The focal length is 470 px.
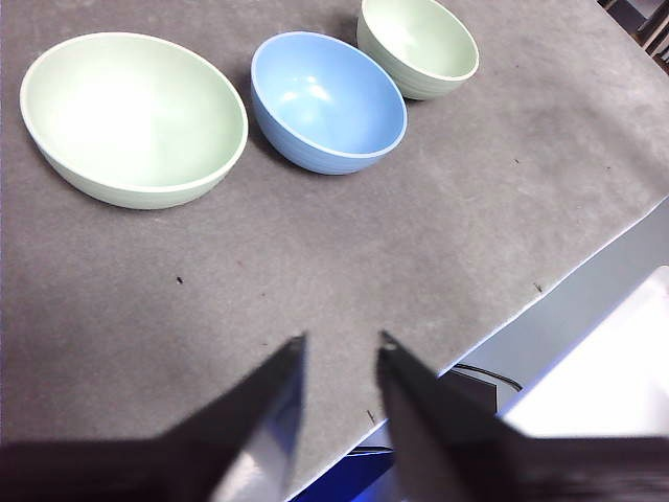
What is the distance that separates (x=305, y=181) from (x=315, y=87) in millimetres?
100

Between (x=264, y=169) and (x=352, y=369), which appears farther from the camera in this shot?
(x=264, y=169)

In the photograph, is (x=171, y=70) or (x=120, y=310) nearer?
(x=120, y=310)

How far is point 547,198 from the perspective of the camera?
1.721 feet

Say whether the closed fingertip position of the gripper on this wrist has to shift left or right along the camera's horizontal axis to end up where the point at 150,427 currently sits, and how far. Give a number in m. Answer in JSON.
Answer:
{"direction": "left", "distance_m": 0.109}

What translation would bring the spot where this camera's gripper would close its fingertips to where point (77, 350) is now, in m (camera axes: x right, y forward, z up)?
(-0.152, 0.143, -0.030)

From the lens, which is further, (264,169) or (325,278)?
(264,169)

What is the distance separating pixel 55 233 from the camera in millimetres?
304

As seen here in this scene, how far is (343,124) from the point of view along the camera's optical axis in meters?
0.443

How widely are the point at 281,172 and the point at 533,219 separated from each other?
0.271 meters

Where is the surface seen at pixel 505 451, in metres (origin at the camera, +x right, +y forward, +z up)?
(0.019, 0.056, -0.023)

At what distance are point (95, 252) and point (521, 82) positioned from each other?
1.830 feet

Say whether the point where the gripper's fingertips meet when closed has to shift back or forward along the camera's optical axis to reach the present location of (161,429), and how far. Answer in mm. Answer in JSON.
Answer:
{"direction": "forward", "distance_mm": 139}

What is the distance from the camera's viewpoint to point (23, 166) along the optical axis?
0.319 meters

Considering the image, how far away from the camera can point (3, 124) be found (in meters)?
0.329

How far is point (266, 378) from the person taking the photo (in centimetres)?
10.2

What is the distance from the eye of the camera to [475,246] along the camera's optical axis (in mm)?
445

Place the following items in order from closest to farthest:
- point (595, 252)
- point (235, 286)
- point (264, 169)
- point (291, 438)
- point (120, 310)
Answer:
1. point (291, 438)
2. point (120, 310)
3. point (235, 286)
4. point (264, 169)
5. point (595, 252)

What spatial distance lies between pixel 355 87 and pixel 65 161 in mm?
262

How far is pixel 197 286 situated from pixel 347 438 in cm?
14.2

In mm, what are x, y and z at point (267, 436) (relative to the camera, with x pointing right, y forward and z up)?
(-14, 90, -35)

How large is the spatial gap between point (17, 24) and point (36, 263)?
8.56 inches

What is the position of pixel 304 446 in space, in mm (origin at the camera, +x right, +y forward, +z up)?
(-23, 297, -121)

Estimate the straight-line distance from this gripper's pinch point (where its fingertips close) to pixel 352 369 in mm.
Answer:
210

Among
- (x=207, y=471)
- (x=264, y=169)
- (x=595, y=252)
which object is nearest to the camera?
(x=207, y=471)

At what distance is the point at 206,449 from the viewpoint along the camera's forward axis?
6.2cm

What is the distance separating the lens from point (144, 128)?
0.362m
